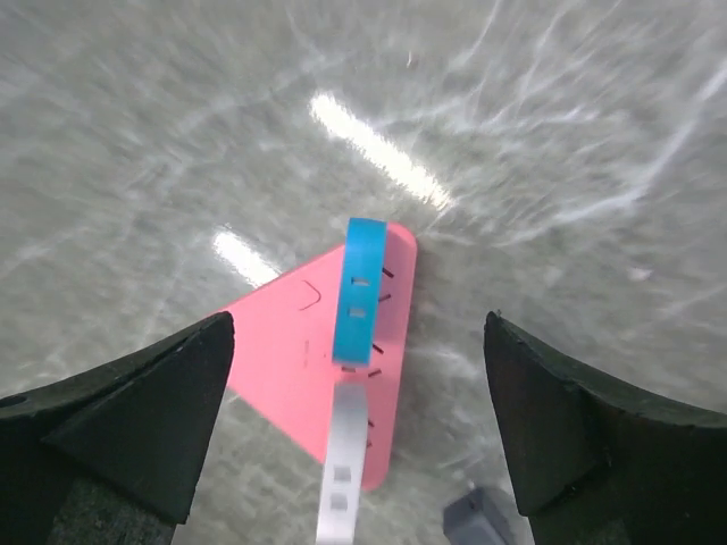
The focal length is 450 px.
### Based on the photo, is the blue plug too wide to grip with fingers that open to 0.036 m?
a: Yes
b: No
b

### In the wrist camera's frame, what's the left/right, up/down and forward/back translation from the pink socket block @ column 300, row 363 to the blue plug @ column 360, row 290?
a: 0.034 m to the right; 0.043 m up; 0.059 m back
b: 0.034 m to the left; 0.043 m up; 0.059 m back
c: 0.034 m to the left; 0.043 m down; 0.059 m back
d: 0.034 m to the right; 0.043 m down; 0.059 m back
a

